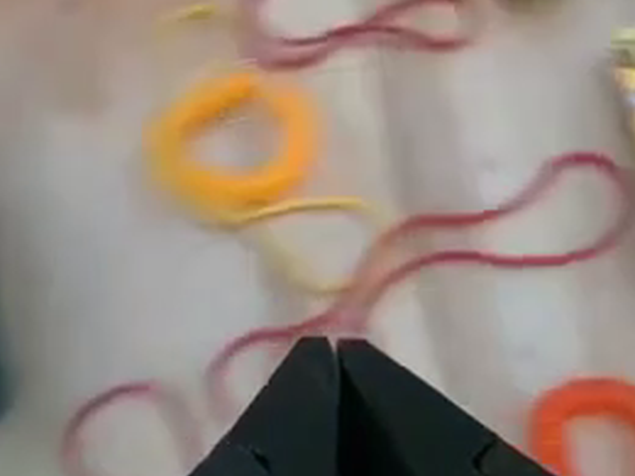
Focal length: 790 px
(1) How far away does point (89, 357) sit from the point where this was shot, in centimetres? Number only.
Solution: 24.2
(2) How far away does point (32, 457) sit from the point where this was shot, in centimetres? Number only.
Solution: 23.0
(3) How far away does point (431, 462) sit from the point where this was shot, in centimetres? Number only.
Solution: 7.2
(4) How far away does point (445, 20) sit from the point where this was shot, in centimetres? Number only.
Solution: 29.0
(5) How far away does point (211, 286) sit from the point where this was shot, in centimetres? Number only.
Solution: 25.1
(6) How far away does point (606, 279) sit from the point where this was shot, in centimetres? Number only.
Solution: 25.2
